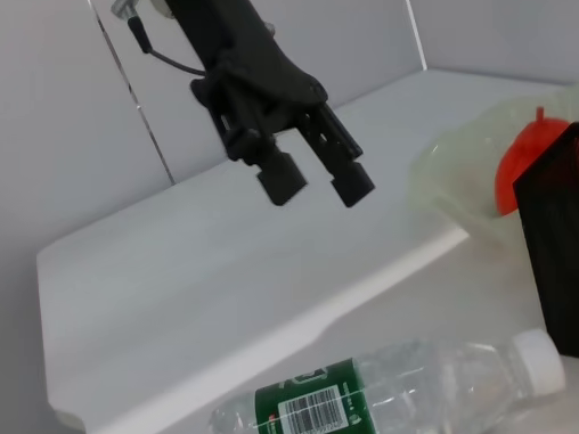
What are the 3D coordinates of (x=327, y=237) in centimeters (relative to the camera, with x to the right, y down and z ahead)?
(3.5, 1.9, 63.5)

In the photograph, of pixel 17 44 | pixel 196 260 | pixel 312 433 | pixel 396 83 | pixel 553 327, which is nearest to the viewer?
pixel 312 433

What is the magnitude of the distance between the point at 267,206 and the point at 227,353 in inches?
10.51

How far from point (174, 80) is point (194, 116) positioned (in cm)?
5.5

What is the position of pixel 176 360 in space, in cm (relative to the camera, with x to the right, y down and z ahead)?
(-8.8, 11.2, 53.4)

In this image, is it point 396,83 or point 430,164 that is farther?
point 396,83

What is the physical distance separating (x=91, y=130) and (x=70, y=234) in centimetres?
14.2

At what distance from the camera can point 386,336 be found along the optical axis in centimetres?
46.6

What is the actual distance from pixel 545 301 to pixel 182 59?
65.7cm

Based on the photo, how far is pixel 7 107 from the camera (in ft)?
2.82

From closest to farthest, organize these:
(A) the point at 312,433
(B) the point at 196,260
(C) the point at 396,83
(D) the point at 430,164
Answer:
(A) the point at 312,433
(D) the point at 430,164
(B) the point at 196,260
(C) the point at 396,83

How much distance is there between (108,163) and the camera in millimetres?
925

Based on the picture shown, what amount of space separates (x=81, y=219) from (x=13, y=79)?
7.78 inches

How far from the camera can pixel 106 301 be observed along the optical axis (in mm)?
679

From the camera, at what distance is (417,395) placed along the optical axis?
33.6cm

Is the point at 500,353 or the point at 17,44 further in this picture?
the point at 17,44

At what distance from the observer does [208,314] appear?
581mm

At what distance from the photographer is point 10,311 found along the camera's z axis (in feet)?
3.04

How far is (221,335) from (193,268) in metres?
0.15

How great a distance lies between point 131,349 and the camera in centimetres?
57.3

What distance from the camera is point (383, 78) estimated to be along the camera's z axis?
40.22 inches

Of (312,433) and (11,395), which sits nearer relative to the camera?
(312,433)

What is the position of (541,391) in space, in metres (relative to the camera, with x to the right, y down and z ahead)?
(0.123, 0.085, 0.341)
